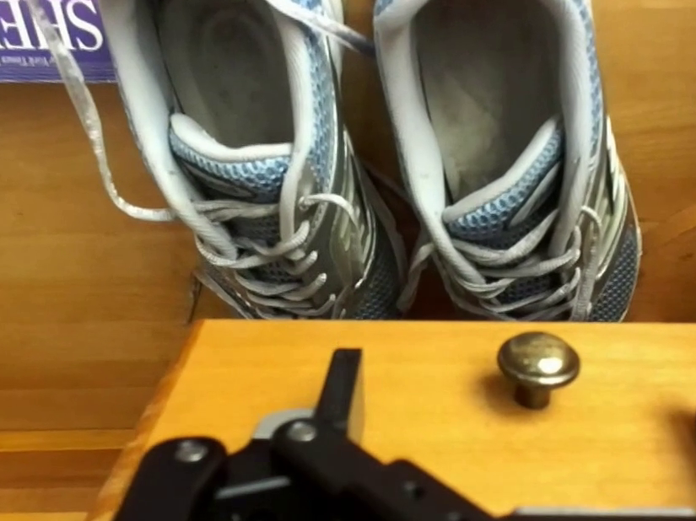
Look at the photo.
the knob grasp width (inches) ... 0.8
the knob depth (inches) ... 6.4
